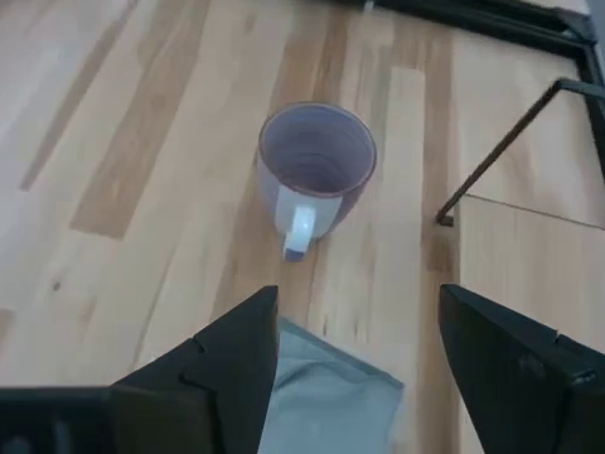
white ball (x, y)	not found
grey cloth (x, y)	322,402
